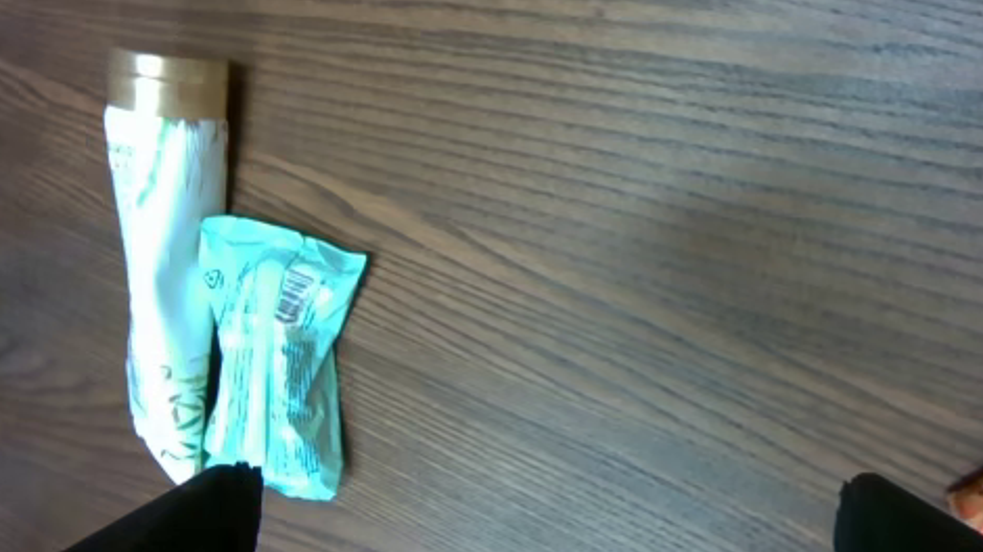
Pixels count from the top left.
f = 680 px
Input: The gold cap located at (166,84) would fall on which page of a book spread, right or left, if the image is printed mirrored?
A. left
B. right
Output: B
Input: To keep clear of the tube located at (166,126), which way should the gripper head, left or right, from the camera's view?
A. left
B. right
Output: B
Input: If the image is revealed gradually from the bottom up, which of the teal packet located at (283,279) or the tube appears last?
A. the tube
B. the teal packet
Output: A
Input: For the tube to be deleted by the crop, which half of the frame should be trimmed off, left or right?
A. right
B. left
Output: B
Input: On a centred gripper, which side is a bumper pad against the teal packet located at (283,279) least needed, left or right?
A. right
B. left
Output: A
